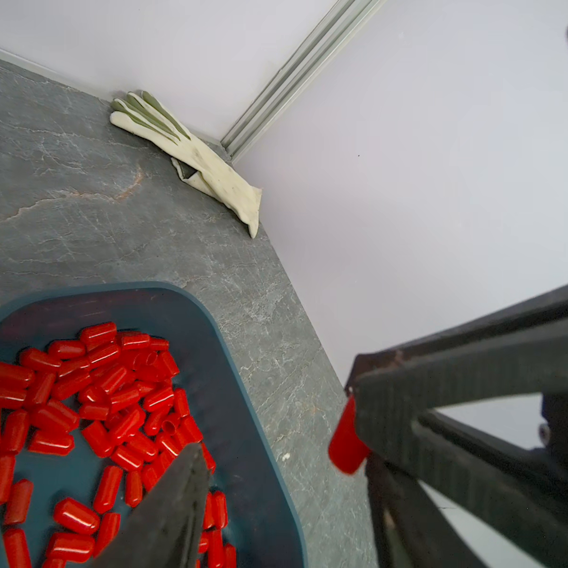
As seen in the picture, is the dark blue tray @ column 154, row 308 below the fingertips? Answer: no
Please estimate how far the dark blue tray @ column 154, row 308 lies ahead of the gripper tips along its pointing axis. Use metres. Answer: 0.166
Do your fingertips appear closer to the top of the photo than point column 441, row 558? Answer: yes
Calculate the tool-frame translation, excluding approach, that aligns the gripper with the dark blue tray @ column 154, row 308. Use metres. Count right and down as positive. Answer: (-0.105, 0.053)
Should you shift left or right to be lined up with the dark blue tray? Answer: left
